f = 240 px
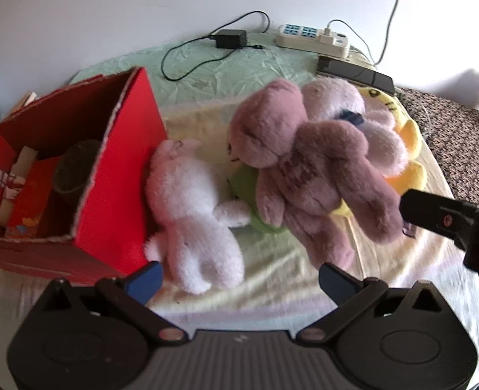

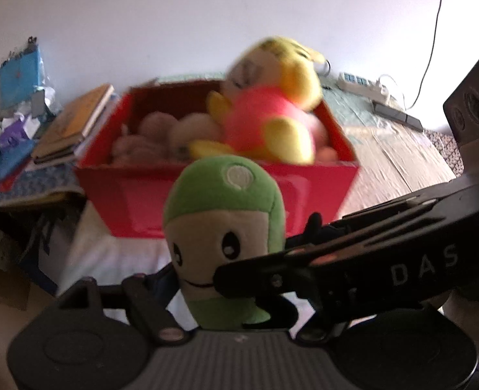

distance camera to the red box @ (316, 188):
230 mm
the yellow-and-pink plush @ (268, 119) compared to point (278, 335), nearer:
Point (278, 335)
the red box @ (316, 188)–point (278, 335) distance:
189 mm
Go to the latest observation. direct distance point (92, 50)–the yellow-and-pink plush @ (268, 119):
722 mm
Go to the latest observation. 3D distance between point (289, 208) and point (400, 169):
314 mm
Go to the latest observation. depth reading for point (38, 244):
663 mm
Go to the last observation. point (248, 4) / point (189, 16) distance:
168 mm
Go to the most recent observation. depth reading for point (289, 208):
255 mm
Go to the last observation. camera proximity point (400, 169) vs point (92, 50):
Point (400, 169)
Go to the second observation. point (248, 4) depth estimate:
519 mm
